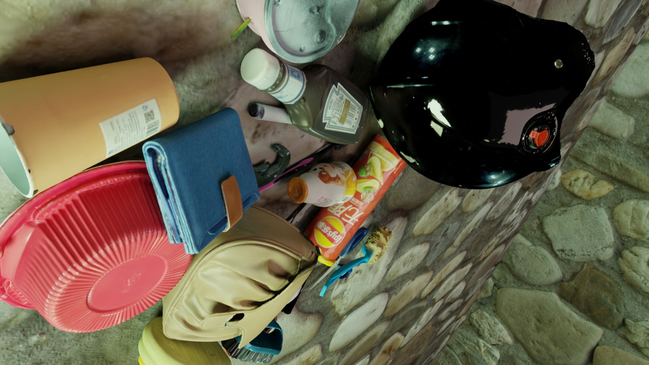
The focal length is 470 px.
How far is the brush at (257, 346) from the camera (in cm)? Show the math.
Edges: (226, 353), (282, 330)
Actual size across the line of sight ≈ 9.9 cm
Size in pixels = sqrt((282 - 226)^2 + (353 - 330)^2) = 61 px
Depth = focal length * actual size / size in pixels = 470 * 9.9 / 61 = 76.3 cm
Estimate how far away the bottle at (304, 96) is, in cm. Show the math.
Edges: (240, 75), (367, 115)
Actual size across the line of sight ≈ 15.2 cm
Size in pixels = sqrt((367 - 240)^2 + (115 - 75)^2) = 133 px
Depth = focal length * actual size / size in pixels = 470 * 15.2 / 133 = 53.7 cm
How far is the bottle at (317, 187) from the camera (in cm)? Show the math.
Edges: (287, 194), (356, 177)
Actual size across the line of sight ≈ 9.9 cm
Size in pixels = sqrt((356 - 287)^2 + (194 - 177)^2) = 71 px
Depth = focal length * actual size / size in pixels = 470 * 9.9 / 71 = 65.5 cm
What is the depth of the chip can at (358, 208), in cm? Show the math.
Edges: (397, 154), (318, 261)
Actual size across the line of sight ≈ 21.2 cm
Size in pixels = sqrt((397 - 318)^2 + (261 - 154)^2) = 133 px
Depth = focal length * actual size / size in pixels = 470 * 21.2 / 133 = 74.9 cm
